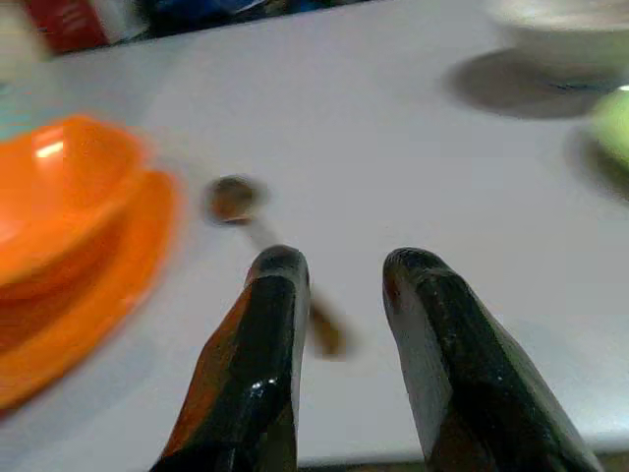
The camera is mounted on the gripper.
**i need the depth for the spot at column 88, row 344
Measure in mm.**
212

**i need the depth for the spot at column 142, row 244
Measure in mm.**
268

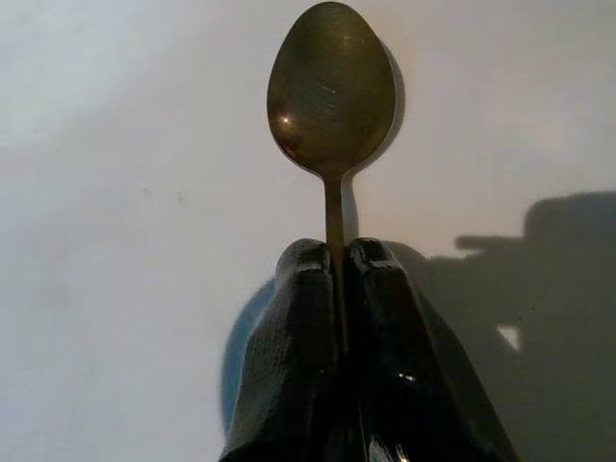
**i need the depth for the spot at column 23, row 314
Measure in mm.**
112

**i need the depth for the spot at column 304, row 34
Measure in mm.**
122

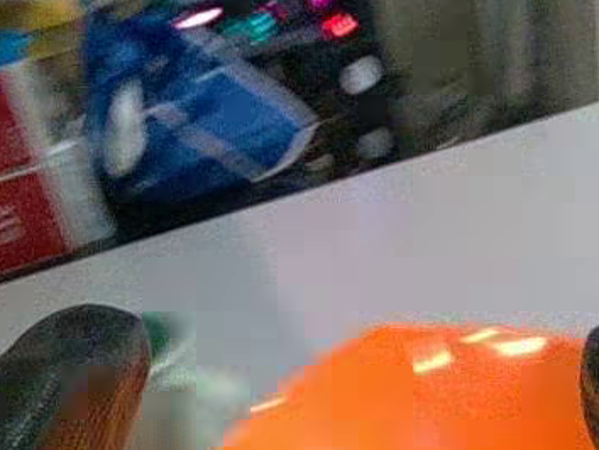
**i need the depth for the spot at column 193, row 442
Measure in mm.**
311

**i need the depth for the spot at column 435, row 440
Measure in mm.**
293

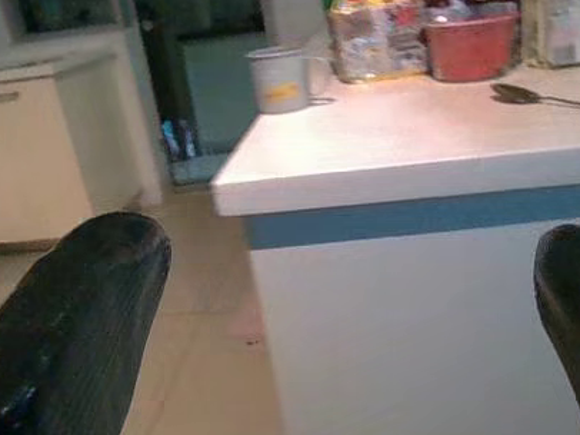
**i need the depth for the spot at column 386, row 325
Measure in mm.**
587

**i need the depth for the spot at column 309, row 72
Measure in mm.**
767

